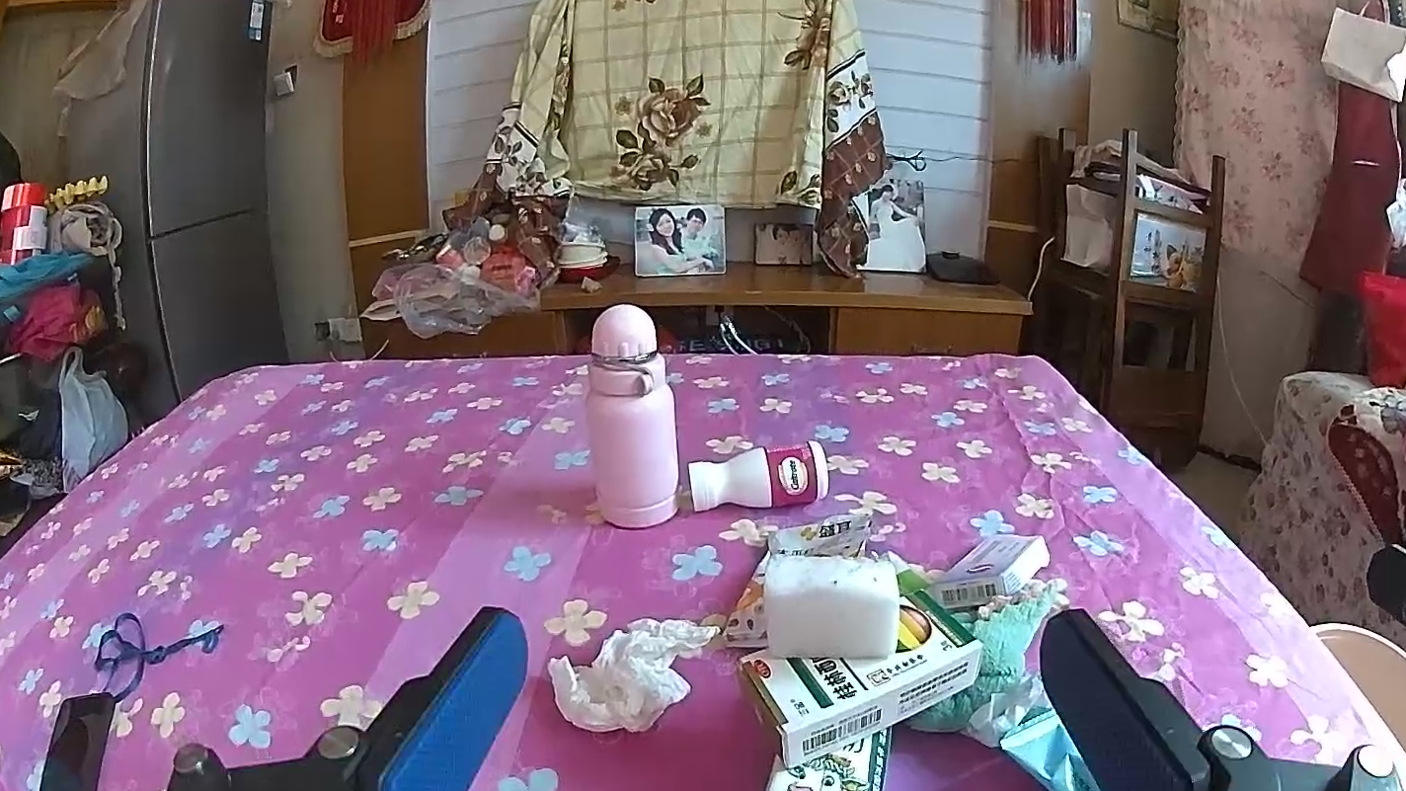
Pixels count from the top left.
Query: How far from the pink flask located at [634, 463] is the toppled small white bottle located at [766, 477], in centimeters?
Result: Straight line: 10.5cm.
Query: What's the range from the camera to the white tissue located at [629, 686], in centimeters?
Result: Its depth is about 28.7cm.
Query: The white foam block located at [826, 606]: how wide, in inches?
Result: About 2.3in, judging by the image.
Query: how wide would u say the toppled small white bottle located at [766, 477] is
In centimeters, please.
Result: Around 4.9cm across.
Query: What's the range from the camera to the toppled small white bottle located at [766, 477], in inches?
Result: 18.9in from the camera.
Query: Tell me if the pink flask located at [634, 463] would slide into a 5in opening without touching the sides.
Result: yes
